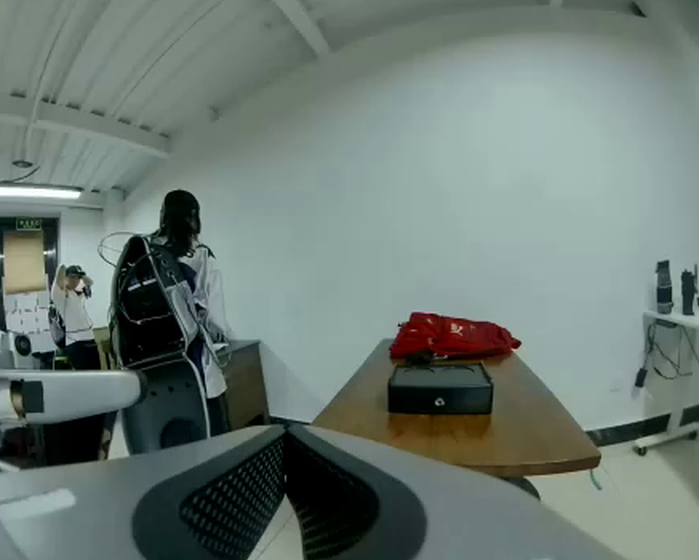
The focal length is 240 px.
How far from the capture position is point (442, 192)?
1295 millimetres

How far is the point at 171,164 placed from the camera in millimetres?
2011

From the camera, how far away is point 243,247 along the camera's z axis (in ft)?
5.618

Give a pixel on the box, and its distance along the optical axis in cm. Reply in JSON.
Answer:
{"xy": [440, 384], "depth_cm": 53.9}

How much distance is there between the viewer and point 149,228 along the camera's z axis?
2.177 metres

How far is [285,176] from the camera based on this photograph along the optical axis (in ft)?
5.192

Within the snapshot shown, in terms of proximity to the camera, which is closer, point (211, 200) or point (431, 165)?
point (431, 165)

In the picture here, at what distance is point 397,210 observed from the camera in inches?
53.97

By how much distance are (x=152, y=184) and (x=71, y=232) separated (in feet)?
4.930

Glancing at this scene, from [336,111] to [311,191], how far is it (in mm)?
560

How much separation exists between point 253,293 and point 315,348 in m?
0.629

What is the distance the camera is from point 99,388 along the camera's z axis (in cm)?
8.4

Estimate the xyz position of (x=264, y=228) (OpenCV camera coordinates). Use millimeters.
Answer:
(-589, -384, 1650)

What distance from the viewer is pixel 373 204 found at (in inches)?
55.42

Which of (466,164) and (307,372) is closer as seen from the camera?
(466,164)

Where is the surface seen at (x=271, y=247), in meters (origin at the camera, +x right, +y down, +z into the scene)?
(-0.539, -0.240, 1.636)

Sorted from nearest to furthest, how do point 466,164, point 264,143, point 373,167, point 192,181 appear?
point 466,164 < point 373,167 < point 264,143 < point 192,181

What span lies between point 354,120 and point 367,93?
208mm

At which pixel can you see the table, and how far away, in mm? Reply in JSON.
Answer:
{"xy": [482, 432], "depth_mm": 425}
